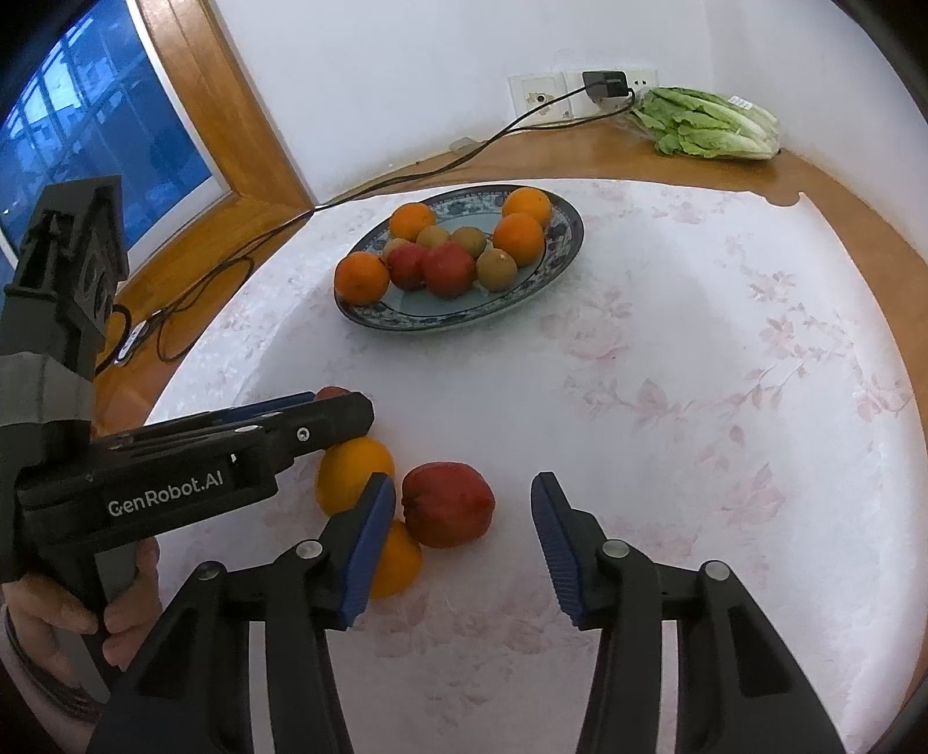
Vertical direction in the photo, the blue-patterned plate at (401, 312) to the red apple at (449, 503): down.
the on-screen vertical direction for getting the orange at (346, 467) to the blue-patterned plate at (401, 312) is up
toward the orange at (346, 467), the camera-relative depth direction for the blue-patterned plate at (401, 312): closer
the depth move for the red apple to reach the blue-patterned plate at (401, 312), relative to the camera, is farther
